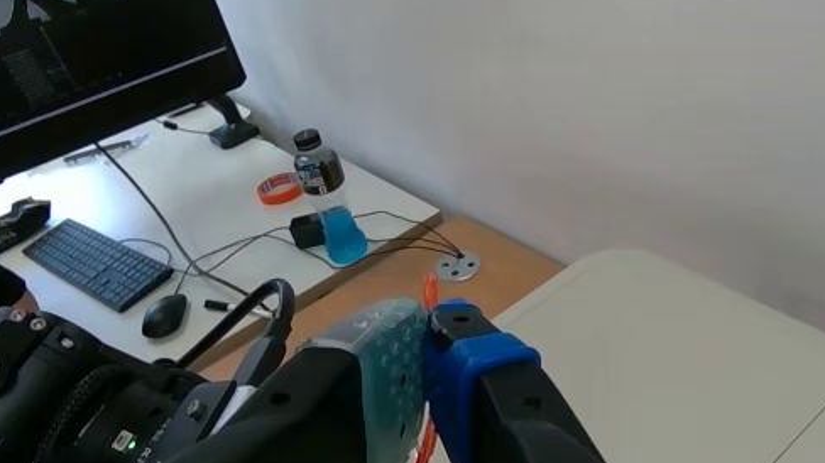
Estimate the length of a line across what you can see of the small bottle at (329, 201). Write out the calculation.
Real size ≈ 22.7 cm
Opposite edges: (306, 131), (350, 263)
Size in pixels = √((350 − 306)² + (263 − 131)²) = 139 px
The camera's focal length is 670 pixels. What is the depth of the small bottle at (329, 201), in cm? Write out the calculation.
Depth = focal length × real size ÷ size in pixels = 670 × 22.7 ÷ 139 = 109.4 cm
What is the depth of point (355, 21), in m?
1.096
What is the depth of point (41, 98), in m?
1.170
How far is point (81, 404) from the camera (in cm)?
24.3
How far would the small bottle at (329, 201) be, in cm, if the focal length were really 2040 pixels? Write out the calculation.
Depth = focal length × real size ÷ size in pixels = 2040 × 22.7 ÷ 139 = 333.2 cm
